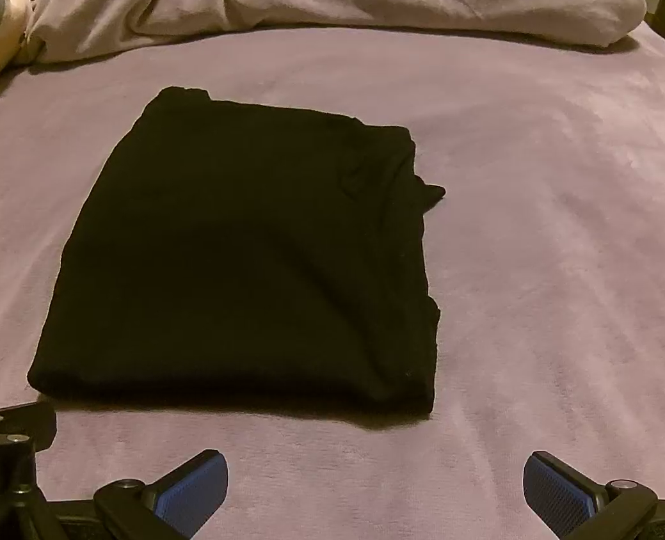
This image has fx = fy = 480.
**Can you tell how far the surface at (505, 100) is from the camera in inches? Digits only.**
17.2

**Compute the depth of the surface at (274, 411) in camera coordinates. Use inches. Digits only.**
8.9

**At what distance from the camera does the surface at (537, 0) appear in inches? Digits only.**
20.4

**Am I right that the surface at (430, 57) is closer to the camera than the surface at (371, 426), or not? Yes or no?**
no

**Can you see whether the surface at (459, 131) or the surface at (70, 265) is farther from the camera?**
surface at (459, 131)

